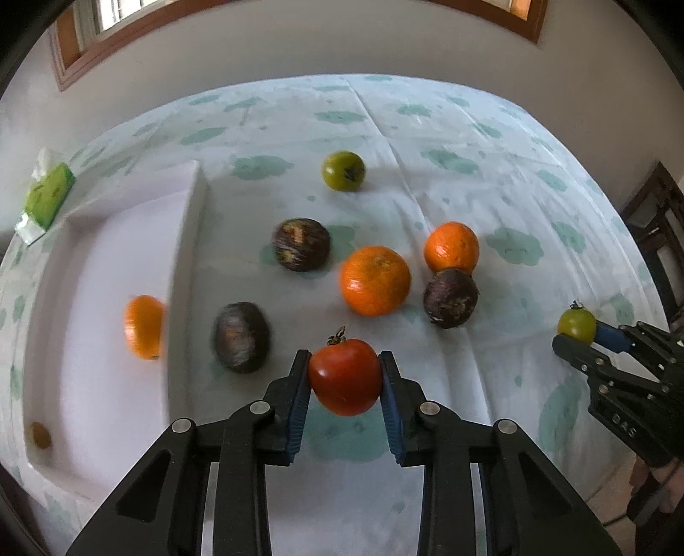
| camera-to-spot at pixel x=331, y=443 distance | 128 mm |
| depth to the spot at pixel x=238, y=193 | 216 mm |
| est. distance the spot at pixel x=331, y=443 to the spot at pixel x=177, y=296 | 129 mm |
